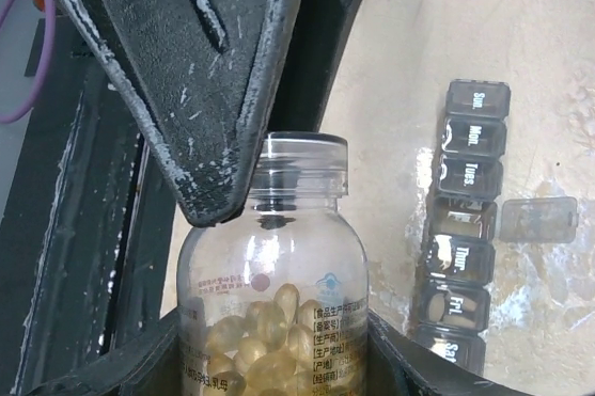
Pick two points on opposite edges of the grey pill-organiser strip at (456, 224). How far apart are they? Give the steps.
Physical span ≈ 3.9 cm
Edges: (430, 222), (495, 228)
Span in pixels = sqrt((495 - 430)^2 + (228 - 222)^2) = 65 px
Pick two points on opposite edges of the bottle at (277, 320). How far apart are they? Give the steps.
Physical span ≈ 4.6 cm
Edges: (181, 320), (365, 320)
Span in pixels = 365 - 181 = 184 px
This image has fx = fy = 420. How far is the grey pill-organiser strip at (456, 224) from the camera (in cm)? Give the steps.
Distance from the camera = focal length * physical span / span in pixels = 420 * 3.9 / 65 = 25.2 cm
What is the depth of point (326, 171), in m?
0.10
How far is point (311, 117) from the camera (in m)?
0.12
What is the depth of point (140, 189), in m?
0.34
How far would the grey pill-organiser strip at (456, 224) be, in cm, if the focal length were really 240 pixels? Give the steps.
Distance from the camera = focal length * physical span / span in pixels = 240 * 3.9 / 65 = 14.4 cm
